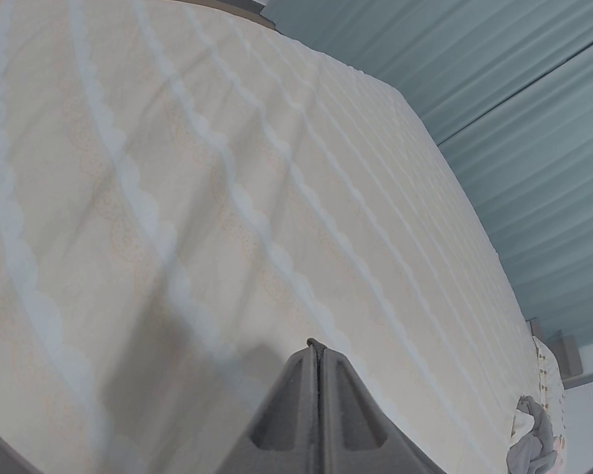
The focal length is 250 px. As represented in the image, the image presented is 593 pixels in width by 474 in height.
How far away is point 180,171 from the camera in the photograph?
0.166 m

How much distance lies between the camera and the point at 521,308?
1189mm

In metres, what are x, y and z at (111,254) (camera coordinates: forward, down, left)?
(0.119, 0.010, 0.102)

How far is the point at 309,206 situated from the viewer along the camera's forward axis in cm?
23.9

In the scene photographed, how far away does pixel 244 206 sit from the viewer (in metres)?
0.190

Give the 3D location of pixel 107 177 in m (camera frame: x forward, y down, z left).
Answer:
(0.132, -0.036, 0.119)

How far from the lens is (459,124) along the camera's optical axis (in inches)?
42.43

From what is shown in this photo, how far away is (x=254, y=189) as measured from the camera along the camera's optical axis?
0.204 meters

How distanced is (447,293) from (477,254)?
41.0cm

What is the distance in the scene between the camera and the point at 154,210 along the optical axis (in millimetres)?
144

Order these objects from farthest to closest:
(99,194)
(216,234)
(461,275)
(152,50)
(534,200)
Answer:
(534,200) → (461,275) → (152,50) → (216,234) → (99,194)

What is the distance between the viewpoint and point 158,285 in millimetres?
129

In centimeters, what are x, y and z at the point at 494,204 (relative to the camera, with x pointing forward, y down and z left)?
(111.1, -17.9, -110.0)

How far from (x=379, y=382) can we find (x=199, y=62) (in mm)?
373

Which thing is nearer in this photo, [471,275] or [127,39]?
[127,39]

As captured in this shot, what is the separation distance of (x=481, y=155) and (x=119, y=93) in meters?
1.489

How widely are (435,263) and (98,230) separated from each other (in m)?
0.437

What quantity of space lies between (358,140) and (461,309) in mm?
357

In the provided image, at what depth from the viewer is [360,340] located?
20.6cm

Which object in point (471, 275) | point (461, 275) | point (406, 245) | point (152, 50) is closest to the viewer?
point (152, 50)

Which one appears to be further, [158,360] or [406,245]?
[406,245]

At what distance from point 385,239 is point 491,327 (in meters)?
0.450

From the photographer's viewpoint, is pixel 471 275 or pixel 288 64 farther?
pixel 471 275
